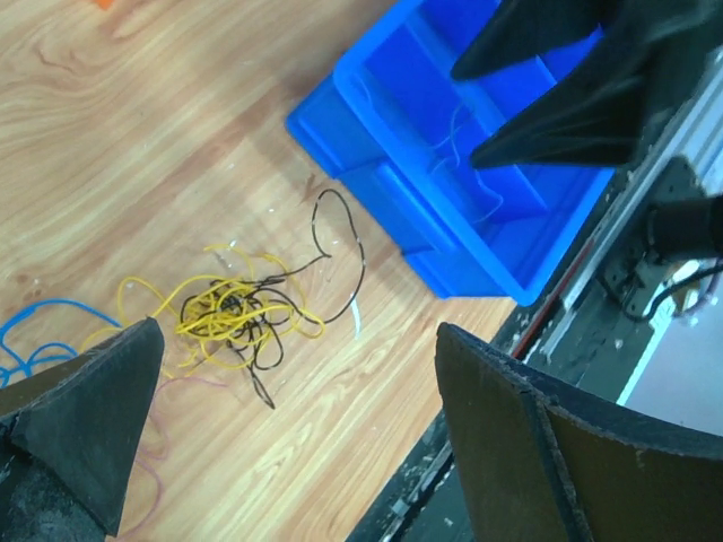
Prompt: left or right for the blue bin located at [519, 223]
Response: right

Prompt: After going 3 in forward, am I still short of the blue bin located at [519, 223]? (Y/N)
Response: Y

